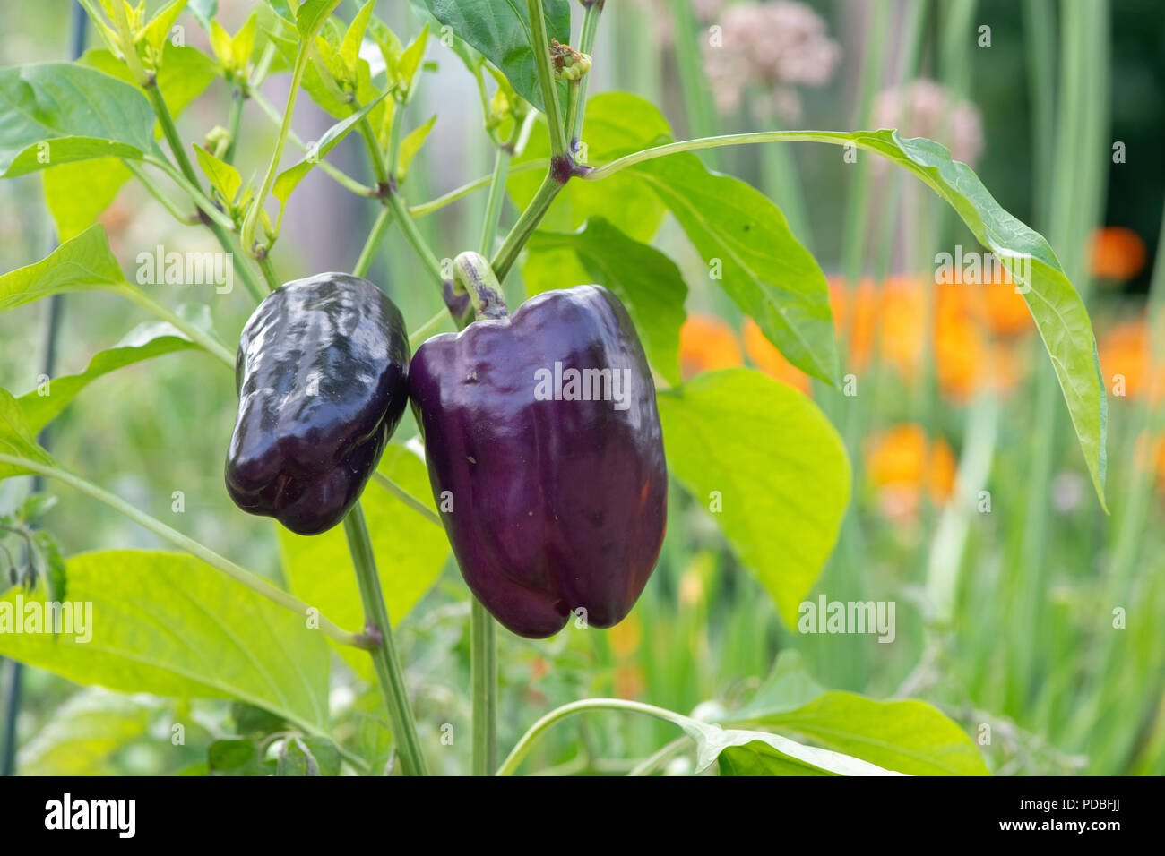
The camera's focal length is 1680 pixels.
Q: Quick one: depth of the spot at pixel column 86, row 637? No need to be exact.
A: It's about 19 in away.
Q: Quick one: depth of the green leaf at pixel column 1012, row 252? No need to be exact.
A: It's about 15 in away.
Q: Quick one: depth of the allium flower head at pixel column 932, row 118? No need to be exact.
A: It's about 35 in away.
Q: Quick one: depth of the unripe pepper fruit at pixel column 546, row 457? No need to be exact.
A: It's about 16 in away.
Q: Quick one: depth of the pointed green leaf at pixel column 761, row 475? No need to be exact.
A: It's about 21 in away.
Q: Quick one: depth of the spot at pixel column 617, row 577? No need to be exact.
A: It's about 16 in away.
